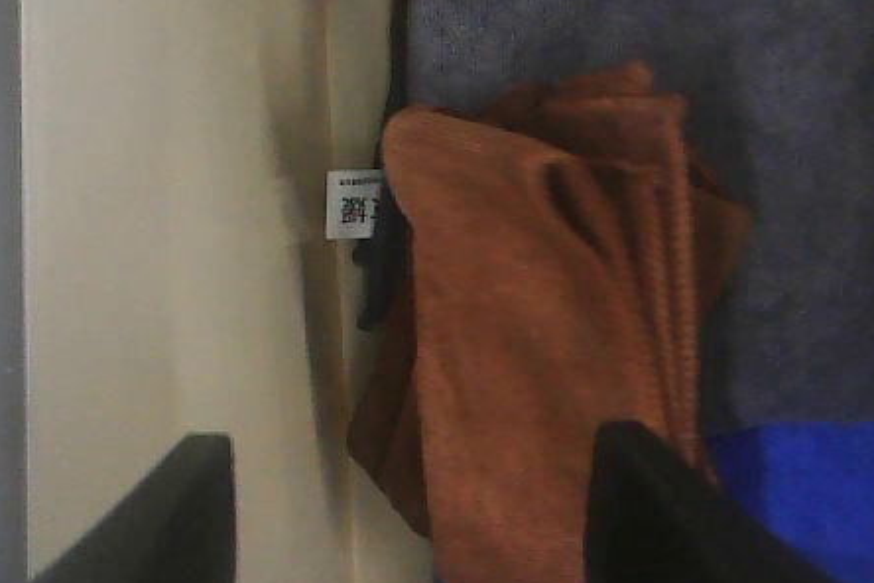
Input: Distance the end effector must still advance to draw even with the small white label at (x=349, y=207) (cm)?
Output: Roughly 24.5 cm ahead of the tips.
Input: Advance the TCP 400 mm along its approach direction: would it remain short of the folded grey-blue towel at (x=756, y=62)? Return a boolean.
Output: False
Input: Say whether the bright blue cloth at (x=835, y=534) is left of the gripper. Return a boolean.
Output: False
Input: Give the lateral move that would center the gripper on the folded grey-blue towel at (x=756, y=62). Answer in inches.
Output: Approximately 4.6 in right.
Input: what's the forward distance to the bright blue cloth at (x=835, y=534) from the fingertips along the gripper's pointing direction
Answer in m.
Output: Around 0.152 m forward.
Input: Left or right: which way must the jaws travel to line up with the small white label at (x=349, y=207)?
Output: Left!
